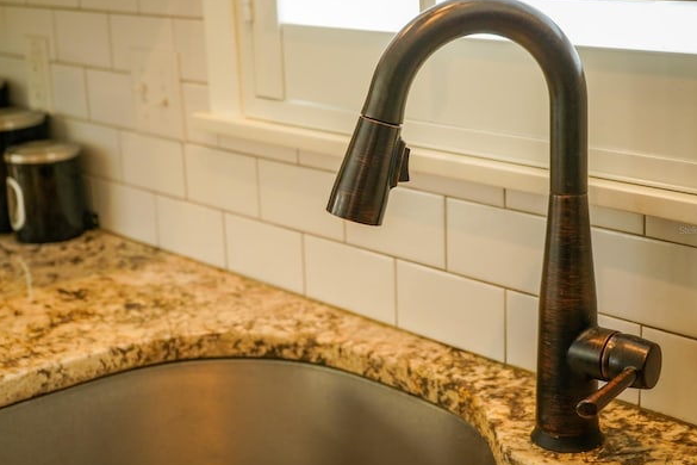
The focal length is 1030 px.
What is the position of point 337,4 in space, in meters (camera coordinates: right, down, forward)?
(-0.01, -0.29, 1.33)

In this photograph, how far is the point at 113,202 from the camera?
71.7 inches

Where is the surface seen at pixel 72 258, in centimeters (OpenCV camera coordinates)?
(-46, 4, 171)

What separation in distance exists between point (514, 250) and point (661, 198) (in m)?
0.23

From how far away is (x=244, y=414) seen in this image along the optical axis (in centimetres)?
139

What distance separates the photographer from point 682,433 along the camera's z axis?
108cm

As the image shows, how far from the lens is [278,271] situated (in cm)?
153

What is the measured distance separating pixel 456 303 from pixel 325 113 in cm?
31

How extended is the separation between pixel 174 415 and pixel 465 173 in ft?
1.74

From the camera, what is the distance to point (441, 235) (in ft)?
4.21

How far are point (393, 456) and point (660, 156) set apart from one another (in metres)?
0.50

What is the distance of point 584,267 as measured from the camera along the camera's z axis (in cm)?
100

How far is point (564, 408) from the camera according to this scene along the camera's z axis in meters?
1.02

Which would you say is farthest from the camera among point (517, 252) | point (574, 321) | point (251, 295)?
point (251, 295)

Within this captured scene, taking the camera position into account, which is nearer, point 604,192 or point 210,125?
point 604,192

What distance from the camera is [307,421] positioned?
136 centimetres

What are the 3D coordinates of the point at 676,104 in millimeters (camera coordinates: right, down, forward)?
(324, -127, 1025)

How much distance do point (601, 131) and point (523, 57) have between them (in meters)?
0.12

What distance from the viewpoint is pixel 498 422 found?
1110mm

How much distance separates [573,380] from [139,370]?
2.05 feet

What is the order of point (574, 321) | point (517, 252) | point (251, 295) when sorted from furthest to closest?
point (251, 295), point (517, 252), point (574, 321)

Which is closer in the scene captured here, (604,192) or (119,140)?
(604,192)

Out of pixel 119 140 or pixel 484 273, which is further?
pixel 119 140
